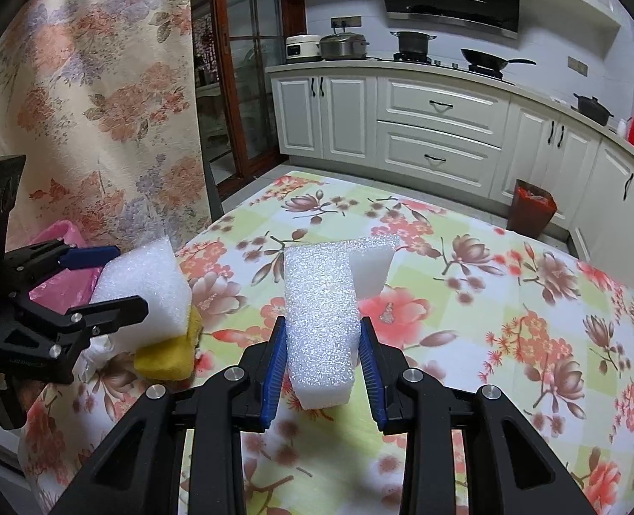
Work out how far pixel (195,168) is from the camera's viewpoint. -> 0.539 metres
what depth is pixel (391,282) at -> 0.232 metres
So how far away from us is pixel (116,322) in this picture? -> 0.113 metres
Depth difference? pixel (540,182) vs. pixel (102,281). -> 0.853 metres
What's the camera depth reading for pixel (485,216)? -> 1.306 metres
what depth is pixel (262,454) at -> 0.131 metres
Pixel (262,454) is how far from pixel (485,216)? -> 1.602 metres
